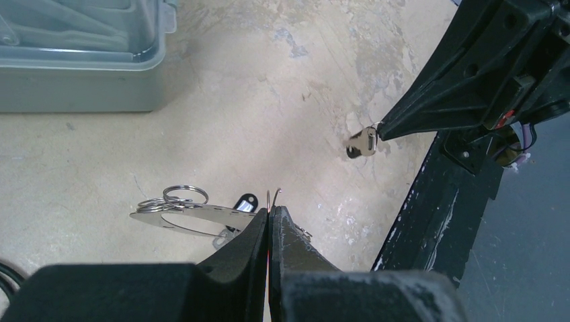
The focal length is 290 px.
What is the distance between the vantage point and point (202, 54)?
1.238 feet

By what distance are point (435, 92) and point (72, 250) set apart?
34.5 centimetres

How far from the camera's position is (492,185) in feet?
1.448

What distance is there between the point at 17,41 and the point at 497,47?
1.032ft

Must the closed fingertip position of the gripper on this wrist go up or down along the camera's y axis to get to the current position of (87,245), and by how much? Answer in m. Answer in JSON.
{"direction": "down", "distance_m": 0.056}

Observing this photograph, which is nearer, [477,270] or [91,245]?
[91,245]

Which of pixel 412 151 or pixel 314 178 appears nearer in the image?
pixel 314 178

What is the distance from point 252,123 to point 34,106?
22.0 cm

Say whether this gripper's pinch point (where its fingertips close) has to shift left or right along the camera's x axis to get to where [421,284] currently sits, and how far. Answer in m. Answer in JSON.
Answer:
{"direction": "right", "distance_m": 0.023}

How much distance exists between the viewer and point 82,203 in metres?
0.287

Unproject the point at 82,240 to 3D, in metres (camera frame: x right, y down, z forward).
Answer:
(-0.201, 0.075, 0.277)

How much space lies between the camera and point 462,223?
40.3cm

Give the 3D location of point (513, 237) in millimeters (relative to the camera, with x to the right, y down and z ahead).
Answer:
(331, 109, 422)

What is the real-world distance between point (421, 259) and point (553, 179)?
318 mm

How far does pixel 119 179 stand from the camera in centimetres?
30.3

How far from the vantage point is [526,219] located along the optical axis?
0.440 metres

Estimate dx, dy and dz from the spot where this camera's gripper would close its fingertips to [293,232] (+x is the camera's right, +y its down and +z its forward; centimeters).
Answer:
(0.9, 0.1, -4.2)

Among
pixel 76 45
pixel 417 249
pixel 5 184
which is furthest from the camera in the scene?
pixel 417 249

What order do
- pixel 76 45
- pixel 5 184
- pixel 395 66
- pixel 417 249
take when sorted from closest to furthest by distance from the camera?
pixel 76 45
pixel 5 184
pixel 417 249
pixel 395 66

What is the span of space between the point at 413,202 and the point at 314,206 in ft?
0.474

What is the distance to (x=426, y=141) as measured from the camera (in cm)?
44.1

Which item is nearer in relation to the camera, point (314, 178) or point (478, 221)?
point (314, 178)

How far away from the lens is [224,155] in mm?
344

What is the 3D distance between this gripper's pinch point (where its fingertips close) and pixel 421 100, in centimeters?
14.2

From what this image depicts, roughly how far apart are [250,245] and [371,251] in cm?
30.3

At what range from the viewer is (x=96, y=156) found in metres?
0.303

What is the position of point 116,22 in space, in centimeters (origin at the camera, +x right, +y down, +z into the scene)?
(-12.5, -10.2, 20.7)
